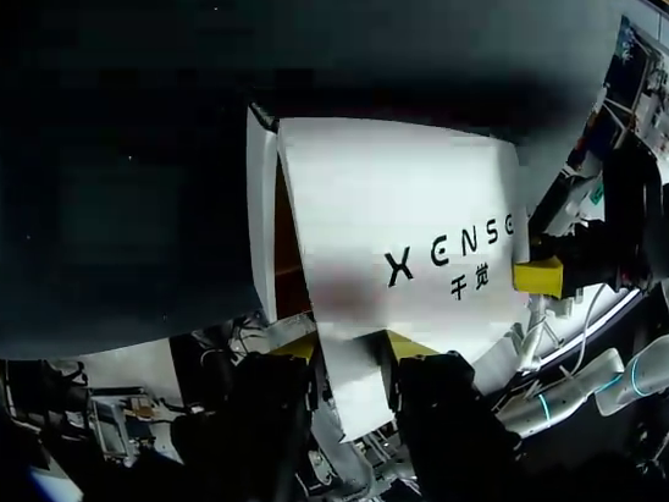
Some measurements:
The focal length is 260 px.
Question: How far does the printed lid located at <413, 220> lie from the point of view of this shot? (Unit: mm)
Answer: 122 mm from the camera.

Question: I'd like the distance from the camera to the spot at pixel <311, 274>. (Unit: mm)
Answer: It's roughly 106 mm from the lens.

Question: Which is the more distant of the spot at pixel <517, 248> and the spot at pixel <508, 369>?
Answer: The spot at pixel <508, 369> lies farther out.

